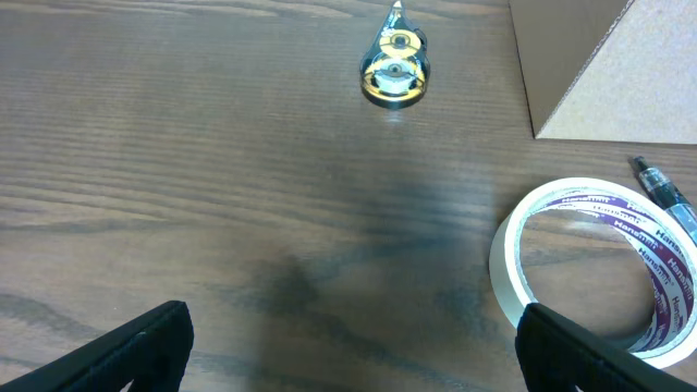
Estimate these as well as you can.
<question>How far do the fingertips need to slide left or right to match up with the black pen near (667, 196)?</question>
<answer>17.5 cm to the right.</answer>
<question>Depth of the black pen near (667, 196) from the viewer?</question>
<answer>19.3 cm.</answer>
